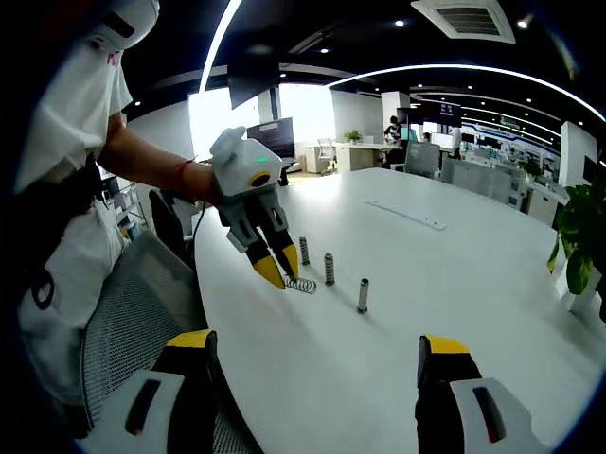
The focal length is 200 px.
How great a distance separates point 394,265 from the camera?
1.197 ft

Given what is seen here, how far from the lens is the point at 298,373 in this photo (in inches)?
7.99

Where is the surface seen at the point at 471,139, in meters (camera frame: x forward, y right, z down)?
(3.733, 4.399, -2.827)

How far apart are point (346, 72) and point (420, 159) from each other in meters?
3.11

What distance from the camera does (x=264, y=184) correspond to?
0.23m

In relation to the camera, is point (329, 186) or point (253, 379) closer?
point (253, 379)

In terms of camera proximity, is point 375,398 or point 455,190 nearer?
point 375,398

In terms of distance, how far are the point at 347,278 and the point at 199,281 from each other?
29.7 cm

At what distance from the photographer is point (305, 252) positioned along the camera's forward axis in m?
0.38

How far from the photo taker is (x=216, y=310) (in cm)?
29.6

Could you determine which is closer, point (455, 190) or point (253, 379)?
point (253, 379)

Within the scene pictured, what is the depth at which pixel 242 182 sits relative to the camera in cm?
20.0

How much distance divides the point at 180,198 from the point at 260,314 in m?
1.25

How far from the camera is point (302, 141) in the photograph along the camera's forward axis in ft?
14.69

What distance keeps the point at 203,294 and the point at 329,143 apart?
14.898 ft

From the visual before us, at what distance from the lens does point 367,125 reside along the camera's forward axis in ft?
16.88

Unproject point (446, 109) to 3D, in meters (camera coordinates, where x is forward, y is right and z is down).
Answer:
(1.832, 1.821, -1.797)

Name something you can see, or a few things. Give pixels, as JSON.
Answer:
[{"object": "spring", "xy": [301, 282]}]
